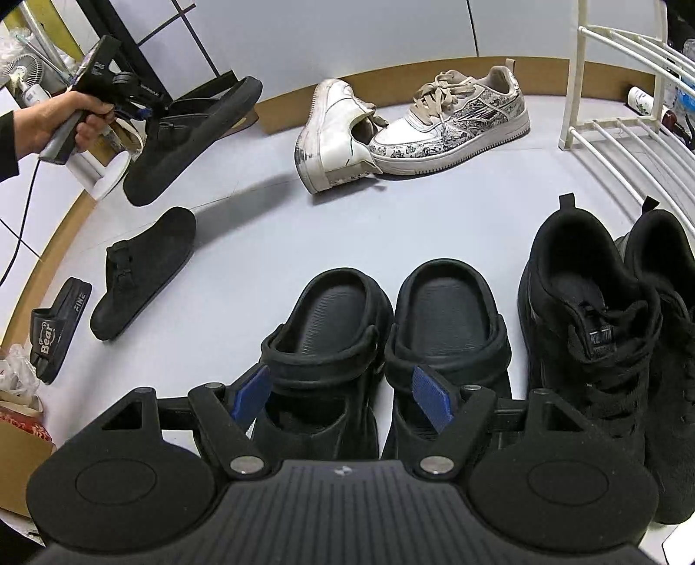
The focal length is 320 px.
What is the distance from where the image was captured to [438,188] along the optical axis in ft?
1.39

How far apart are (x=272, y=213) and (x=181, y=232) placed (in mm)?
167

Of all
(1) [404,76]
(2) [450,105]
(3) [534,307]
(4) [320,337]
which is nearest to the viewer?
(3) [534,307]

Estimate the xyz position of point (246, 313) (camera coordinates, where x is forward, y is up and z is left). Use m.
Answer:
(0.409, -0.024, 0.128)

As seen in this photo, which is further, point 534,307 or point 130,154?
point 130,154

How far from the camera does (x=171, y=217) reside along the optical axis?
511 millimetres

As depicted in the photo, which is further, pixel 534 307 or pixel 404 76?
pixel 404 76

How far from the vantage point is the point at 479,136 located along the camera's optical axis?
41.7cm

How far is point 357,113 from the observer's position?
43.4 cm

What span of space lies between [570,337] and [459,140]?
0.35 meters

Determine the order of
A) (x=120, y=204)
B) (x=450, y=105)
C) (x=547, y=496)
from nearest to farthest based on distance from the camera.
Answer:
(x=547, y=496), (x=450, y=105), (x=120, y=204)

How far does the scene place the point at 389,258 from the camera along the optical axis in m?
0.38

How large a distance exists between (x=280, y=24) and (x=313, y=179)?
35.5 centimetres

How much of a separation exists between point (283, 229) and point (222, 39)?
443 mm

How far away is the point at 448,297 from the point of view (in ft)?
0.91

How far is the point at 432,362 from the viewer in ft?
0.60

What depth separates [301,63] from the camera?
1.712 feet

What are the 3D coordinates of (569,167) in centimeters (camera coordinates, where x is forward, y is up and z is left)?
(37.5, 19.3, -34.0)

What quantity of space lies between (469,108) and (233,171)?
497 mm

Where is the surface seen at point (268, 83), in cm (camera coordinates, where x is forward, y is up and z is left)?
(56.5, 44.7, 16.1)

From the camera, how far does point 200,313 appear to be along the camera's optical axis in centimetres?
43.7

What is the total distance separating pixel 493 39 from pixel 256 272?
0.60m

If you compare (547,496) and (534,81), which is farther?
(534,81)
